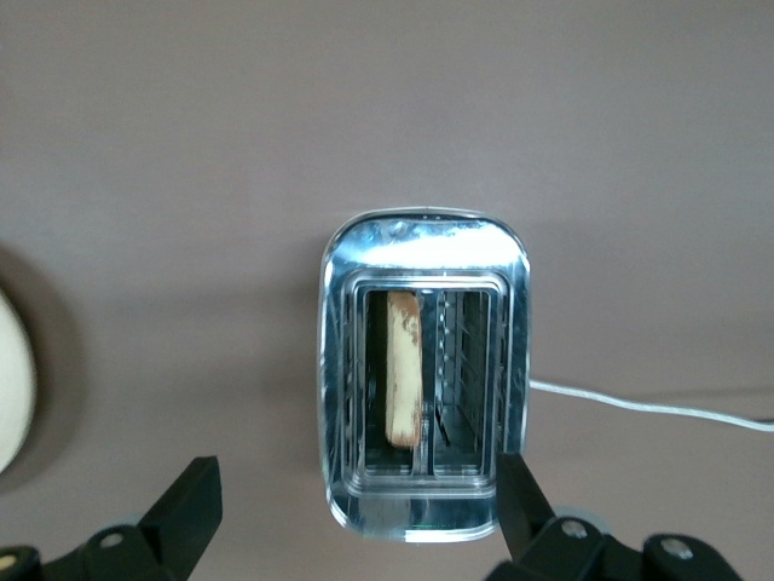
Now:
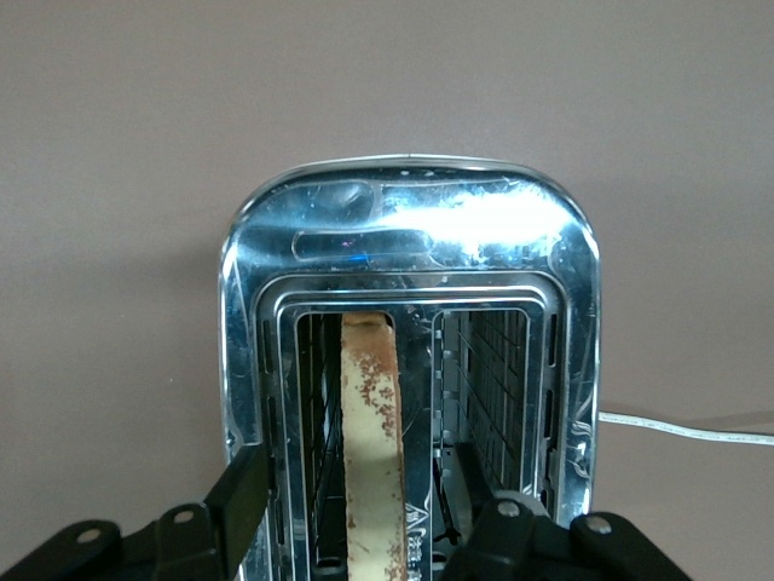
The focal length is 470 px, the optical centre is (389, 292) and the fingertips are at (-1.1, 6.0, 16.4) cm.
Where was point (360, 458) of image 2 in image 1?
[400, 357]
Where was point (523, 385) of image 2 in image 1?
[488, 335]
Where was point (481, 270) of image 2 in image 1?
[464, 269]
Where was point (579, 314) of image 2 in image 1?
[518, 294]
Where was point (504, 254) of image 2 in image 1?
[477, 261]
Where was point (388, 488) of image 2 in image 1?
[414, 373]
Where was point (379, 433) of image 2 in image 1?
[410, 344]
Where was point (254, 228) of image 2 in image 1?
[346, 243]
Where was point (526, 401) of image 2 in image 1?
[488, 342]
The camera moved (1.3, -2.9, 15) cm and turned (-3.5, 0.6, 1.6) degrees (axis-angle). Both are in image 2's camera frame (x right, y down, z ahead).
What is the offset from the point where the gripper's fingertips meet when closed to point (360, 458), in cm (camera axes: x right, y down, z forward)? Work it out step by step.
Same point in image 1: (400, 357)
Lens distortion: small
With the camera's turn undone = (400, 357) rotated by (3.5, -0.6, -1.6) degrees = (396, 328)
Disparity in y = 328 - 458 = -130 px
Pixels from centre = 328 - 292 = 36 px
Depth = (focal length × move down - pixels from centre × move ahead) / disparity = (470 × (-2.9) - 36 × 15) / (-130) = (-1363 - 540) / (-130) = -1903 / (-130) = 14.6 cm
Right of the camera = (x - centre x) × depth / focal length = (360 - 389) × 14.6 / 470 = -0.9 cm
Down from the camera = (y - centre y) × depth / focal length = (458 - 292) × 14.6 / 470 = 5.2 cm
Offset = (right, down, depth) - fingertips = (-0.9, 5.2, 14.6) - (-1.1, 6.0, 16.4) = (0.2, -0.8, -1.8) cm
Would the fingertips close on that exact spot? yes
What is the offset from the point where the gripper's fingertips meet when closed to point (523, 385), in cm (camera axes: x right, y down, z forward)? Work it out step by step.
Same point in image 1: (488, 335)
Lens distortion: small
With the camera's turn undone = (488, 335) rotated by (3.5, -0.6, -1.6) degrees = (483, 303)
Disparity in y = 303 - 385 = -82 px
Pixels from centre = 303 - 292 = 11 px
Depth = (focal length × move down - pixels from centre × move ahead) / disparity = (470 × (-2.9) - 11 × 15) / (-82) = (-1363 - 165) / (-82) = -1528 / (-82) = 18.6 cm
Right of the camera = (x - centre x) × depth / focal length = (523 - 389) × 18.6 / 470 = 5.3 cm
Down from the camera = (y - centre y) × depth / focal length = (385 - 292) × 18.6 / 470 = 3.7 cm
Offset = (right, down, depth) - fingertips = (5.3, 3.7, 18.6) - (-1.1, 6.0, 16.4) = (6.4, -2.3, 2.2) cm
Would the fingertips close on that exact spot? no
